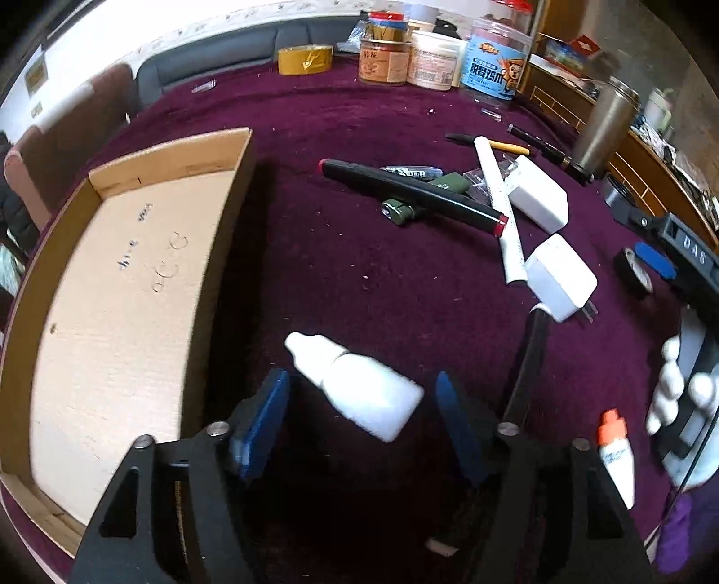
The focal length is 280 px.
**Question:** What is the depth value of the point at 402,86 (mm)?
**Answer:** 337

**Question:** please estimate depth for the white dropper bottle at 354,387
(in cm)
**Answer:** 10

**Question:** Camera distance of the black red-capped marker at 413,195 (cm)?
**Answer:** 16

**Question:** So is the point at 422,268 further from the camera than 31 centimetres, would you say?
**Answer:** No

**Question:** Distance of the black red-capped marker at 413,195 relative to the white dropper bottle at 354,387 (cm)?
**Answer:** 12

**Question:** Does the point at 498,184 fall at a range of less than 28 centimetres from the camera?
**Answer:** Yes

